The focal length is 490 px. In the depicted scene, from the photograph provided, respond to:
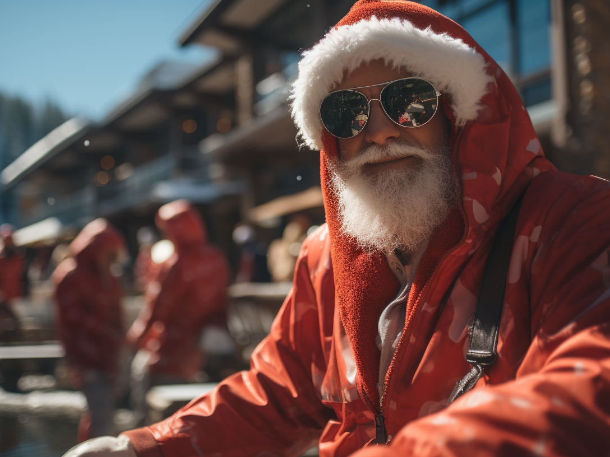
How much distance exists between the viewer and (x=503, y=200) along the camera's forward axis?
46.3 inches

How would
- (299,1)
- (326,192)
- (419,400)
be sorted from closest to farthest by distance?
(419,400), (326,192), (299,1)

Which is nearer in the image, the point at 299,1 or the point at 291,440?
the point at 291,440

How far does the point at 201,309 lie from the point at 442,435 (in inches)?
165

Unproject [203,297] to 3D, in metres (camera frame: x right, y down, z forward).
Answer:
(-0.98, 0.67, 4.73)

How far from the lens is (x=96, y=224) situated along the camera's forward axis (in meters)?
4.35

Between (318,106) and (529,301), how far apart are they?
93 cm

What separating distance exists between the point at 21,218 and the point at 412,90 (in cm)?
3237

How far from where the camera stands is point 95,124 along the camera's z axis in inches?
723

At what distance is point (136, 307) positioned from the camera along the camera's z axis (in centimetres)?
917

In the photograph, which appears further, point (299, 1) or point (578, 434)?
point (299, 1)

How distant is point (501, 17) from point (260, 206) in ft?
20.1

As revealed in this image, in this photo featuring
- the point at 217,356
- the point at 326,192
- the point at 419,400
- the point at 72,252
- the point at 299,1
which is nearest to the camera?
the point at 419,400

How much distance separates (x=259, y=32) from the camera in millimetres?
11406

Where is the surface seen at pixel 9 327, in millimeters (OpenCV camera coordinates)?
(-6338, 2123, 10589)

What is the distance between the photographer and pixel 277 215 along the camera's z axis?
953 cm

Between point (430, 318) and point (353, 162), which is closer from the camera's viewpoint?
point (430, 318)

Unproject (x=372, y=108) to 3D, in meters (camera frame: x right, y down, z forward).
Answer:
(0.20, -0.36, 1.45)

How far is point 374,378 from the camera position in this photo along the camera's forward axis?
1.27 m

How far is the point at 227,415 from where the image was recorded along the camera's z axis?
1425 millimetres

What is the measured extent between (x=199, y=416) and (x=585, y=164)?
20.3 feet

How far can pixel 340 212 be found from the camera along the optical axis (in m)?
1.55

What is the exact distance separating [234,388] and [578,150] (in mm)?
6111
